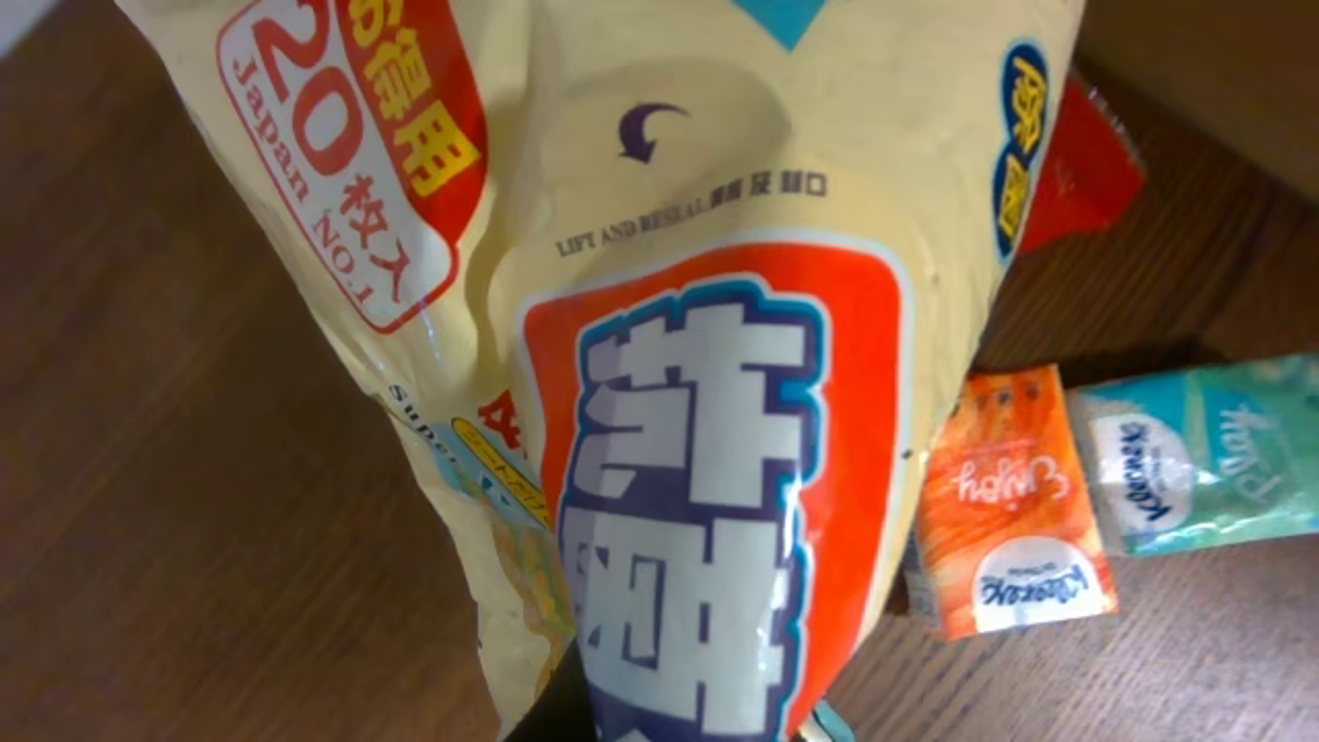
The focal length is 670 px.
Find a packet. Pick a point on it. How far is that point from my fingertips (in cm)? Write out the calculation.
Where the fingertips would meet: at (652, 614), depth ≈ 9.5 cm
Packet: at (1004, 565), depth ≈ 18.9 cm
Ahead = object depth − fingertip depth = 18.9 − 9.5 = 9.4 cm
Right of the fingertips ≈ 10.0 cm
Down from the fingertips ≈ 2.1 cm
Total distance = √(ahead² + right² + down²) = √(9.4² + 10.0² + 2.1²) = 13.9 cm
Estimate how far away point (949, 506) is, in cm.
19.2
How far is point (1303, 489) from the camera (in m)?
0.188
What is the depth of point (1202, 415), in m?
0.193
